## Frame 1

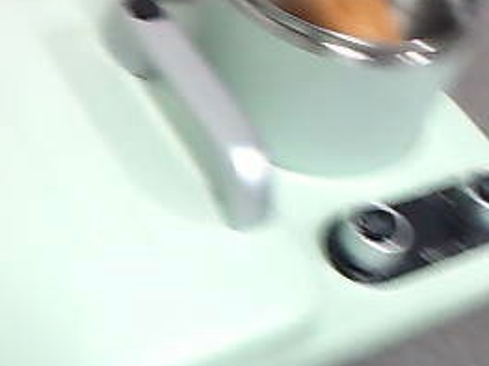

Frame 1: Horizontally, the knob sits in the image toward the right.
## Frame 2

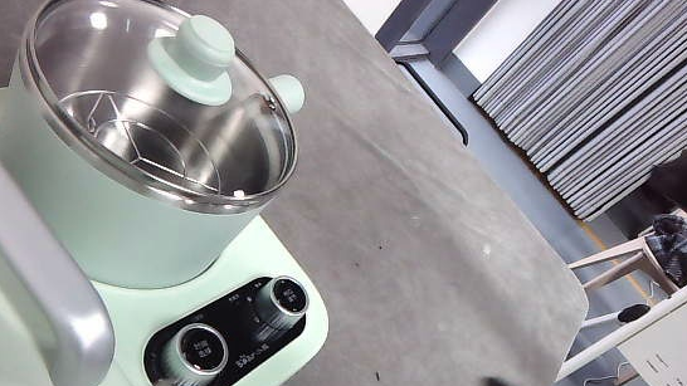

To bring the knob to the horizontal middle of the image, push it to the right.
